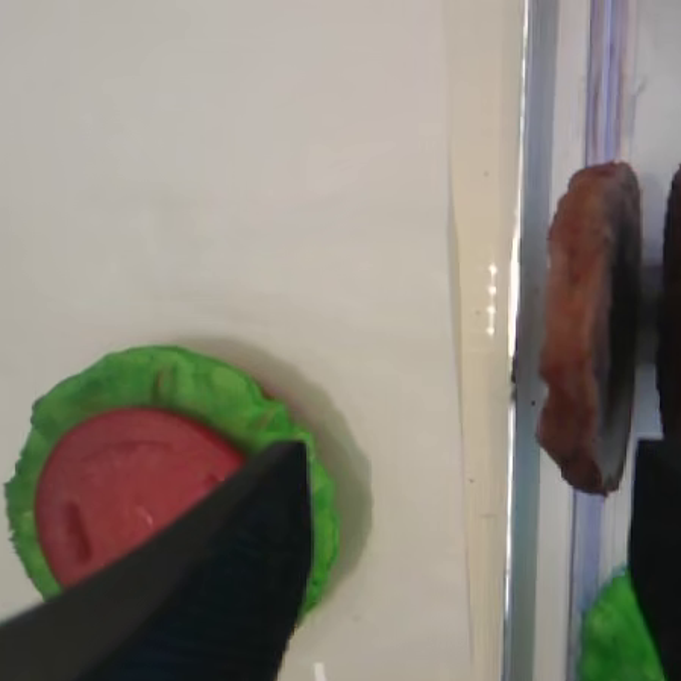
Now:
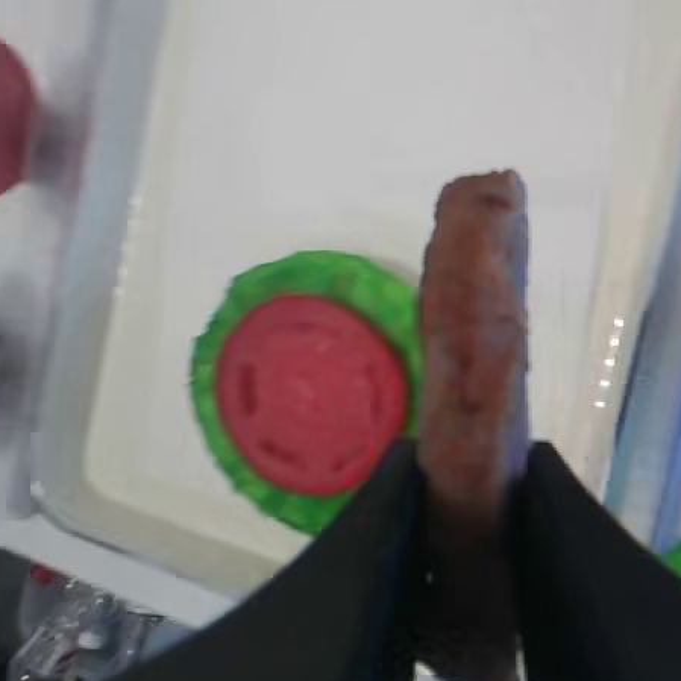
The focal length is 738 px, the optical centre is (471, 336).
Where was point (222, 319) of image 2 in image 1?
[31, 455]
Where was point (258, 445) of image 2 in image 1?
hidden
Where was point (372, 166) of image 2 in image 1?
[173, 233]
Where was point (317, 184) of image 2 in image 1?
[115, 266]
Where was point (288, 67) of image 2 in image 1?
[47, 136]
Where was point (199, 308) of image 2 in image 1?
[16, 436]
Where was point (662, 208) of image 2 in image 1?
[511, 218]
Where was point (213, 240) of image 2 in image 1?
[11, 355]
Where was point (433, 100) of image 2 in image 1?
[224, 143]
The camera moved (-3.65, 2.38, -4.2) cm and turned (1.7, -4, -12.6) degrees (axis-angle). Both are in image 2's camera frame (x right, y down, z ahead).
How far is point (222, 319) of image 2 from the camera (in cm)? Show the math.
Match in image 1: (31, 455)
Lens distortion: small
Corrected for the turn = (31, 455) rotated by (-1.7, 4, 12.6) degrees = (80, 382)
Parallax in x = 80 - 222 = -142 px
Pixels from centre = 80 - 471 = -391 px
Depth = (focal length * move right - pixels from centre * move ahead) / parallax = (738 * (-3.65) - (-391) * (-4.2)) / (-142) = (-2693.7 - 1642.2) / (-142) = -4335.9 / (-142) = 30.5 cm
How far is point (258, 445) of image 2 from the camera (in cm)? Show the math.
Match in image 1: hidden, so can't triangulate
Estimated depth: about 30.8 cm
